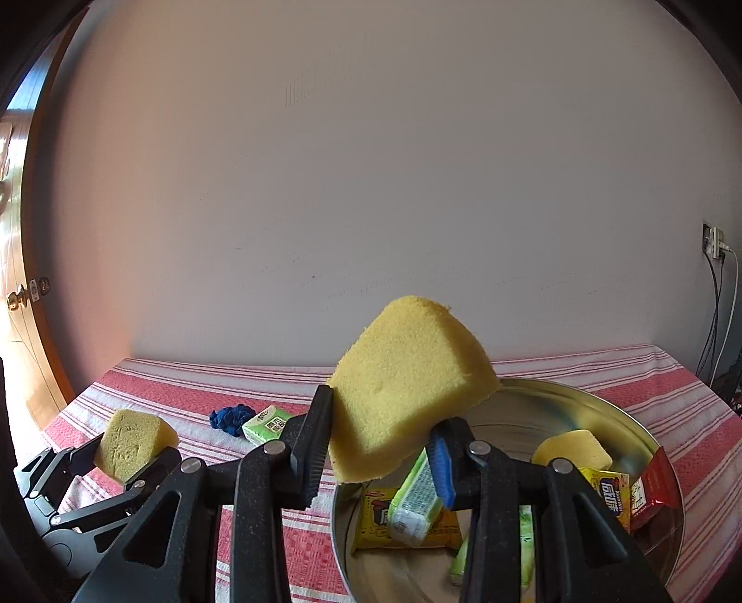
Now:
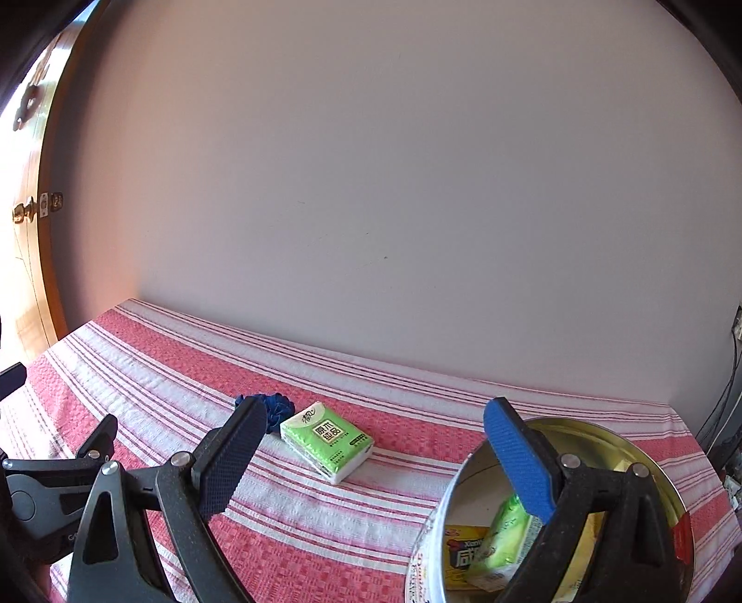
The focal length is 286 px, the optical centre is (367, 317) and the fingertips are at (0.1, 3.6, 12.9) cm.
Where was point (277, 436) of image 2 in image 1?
[241, 435]
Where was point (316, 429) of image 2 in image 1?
[268, 424]
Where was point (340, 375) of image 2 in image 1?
[297, 384]
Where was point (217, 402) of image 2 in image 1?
[199, 422]
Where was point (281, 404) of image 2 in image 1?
[243, 412]
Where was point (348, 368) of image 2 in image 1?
[306, 377]
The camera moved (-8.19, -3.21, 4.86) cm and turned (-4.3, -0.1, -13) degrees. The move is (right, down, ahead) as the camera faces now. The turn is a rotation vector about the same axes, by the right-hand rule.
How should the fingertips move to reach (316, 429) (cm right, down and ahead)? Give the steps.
In image 1: (268, 424)
Lens distortion: too large to triangulate
Estimated depth: about 22.3 cm
Right of the camera: about -4.3 cm
Down from the camera: about 9.3 cm
From the fingertips = (right, down, depth) - fingertips = (-4.3, 9.3, 22.3) - (0.1, 3.6, 12.9) = (-4.4, 5.7, 9.4) cm
Would the fingertips close on that exact spot? no
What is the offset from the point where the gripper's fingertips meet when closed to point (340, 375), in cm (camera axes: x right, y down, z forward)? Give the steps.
In image 1: (297, 384)
Lens distortion: small
Without the rotation = (297, 384) rotated by (4.3, 0.1, 13) degrees = (288, 345)
Disparity in x = 288 - 340 = -52 px
Pixels from centre = 288 - 367 = -79 px
Depth = (focal length * move right - pixels from centre * move ahead) / disparity = (286 * (-8.19) - (-79) * 4.86) / (-52) = (-2342.34 - (-383.94)) / (-52) = -1958.4 / (-52) = 37.7 cm
Right of the camera: about -3.7 cm
Down from the camera: about 7.8 cm
From the fingertips = (right, down, depth) - fingertips = (-3.7, 7.8, 37.7) - (0.1, 3.6, 12.9) = (-3.8, 4.2, 24.8) cm
Would the fingertips close on that exact spot? no
